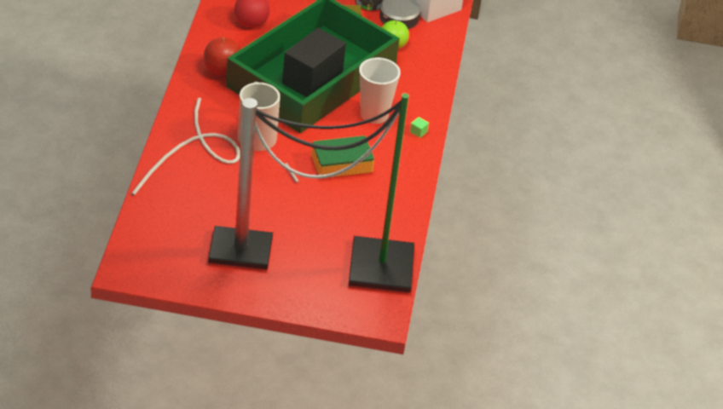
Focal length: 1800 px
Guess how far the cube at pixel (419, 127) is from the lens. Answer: 11.6 ft.
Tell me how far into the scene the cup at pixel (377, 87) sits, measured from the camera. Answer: 11.5 ft.
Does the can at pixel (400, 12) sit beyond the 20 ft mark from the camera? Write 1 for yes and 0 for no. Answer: 0
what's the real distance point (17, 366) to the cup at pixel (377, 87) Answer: 3.9 ft.
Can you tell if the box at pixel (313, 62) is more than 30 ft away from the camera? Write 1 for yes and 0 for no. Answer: 0
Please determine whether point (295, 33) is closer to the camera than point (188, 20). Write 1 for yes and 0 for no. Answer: 1
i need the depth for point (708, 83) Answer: 16.6 ft.
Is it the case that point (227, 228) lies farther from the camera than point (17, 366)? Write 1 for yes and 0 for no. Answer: 0
